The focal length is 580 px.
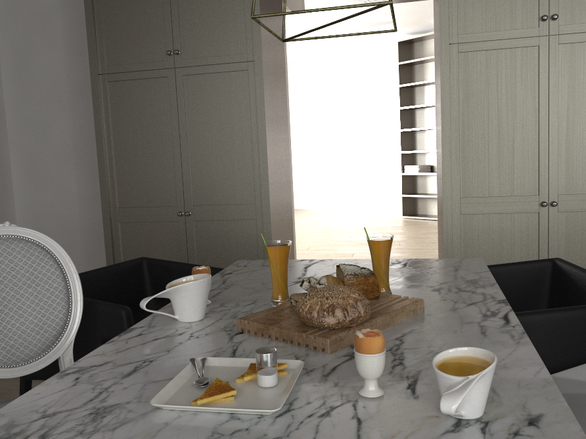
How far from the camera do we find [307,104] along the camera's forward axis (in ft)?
32.0

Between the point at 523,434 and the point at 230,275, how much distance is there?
1230 millimetres

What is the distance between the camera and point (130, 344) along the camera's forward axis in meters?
1.23

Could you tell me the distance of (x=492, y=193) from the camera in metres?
3.06

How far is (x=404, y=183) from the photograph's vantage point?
808 cm

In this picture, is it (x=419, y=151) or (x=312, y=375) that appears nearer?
(x=312, y=375)

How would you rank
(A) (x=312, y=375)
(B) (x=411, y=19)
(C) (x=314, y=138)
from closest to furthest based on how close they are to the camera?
(A) (x=312, y=375)
(B) (x=411, y=19)
(C) (x=314, y=138)

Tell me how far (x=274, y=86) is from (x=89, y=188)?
5.21ft

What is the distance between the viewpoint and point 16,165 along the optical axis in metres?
4.20

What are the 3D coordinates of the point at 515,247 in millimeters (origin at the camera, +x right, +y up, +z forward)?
(1166, -145, 3068)

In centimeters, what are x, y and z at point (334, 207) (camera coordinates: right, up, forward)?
(67, 20, 954)

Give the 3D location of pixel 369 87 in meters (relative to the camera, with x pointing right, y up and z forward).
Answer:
(1.14, 1.97, 8.69)

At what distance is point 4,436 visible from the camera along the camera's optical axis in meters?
0.83

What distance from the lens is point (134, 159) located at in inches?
136

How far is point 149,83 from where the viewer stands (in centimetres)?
338

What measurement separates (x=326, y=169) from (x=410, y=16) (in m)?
3.30

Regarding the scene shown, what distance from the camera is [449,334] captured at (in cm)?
120

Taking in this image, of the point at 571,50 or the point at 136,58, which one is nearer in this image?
the point at 571,50

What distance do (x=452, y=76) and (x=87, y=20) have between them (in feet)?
6.87

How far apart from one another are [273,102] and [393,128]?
5284 mm

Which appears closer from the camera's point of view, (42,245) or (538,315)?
(538,315)

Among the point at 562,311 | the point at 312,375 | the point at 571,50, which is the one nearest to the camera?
the point at 312,375

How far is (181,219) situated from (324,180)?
6349mm
